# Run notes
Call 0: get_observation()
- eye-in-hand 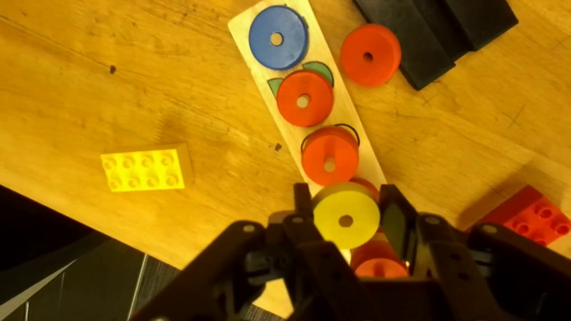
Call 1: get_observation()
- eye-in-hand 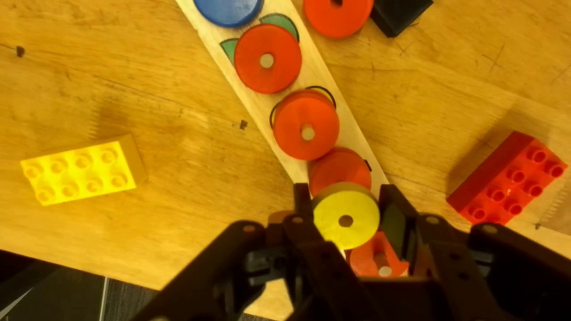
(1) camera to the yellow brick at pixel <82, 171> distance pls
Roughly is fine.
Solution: 20 centimeters
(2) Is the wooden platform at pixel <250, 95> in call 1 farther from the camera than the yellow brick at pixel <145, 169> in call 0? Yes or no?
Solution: No
